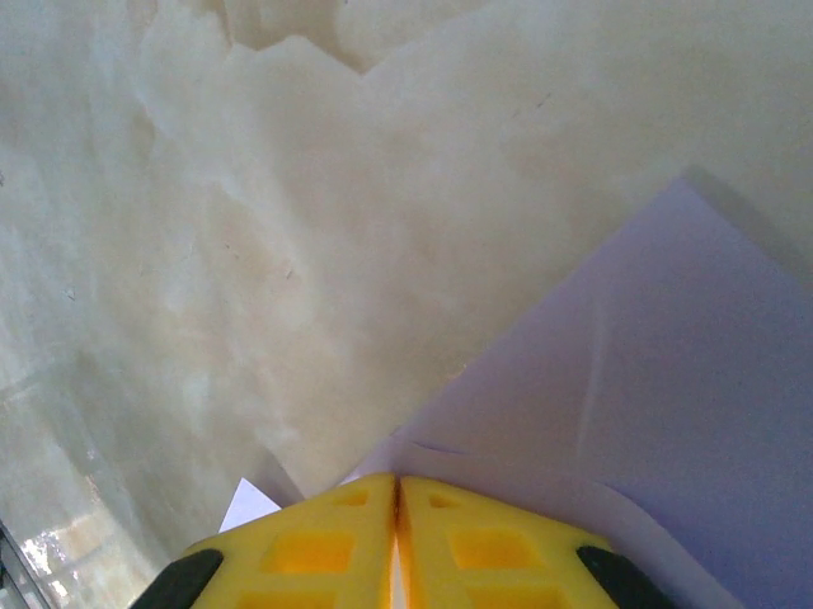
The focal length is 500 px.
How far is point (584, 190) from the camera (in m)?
0.065
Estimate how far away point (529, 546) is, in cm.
6.8
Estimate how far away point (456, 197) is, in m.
0.075
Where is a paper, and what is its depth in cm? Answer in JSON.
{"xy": [653, 386], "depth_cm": 6.4}
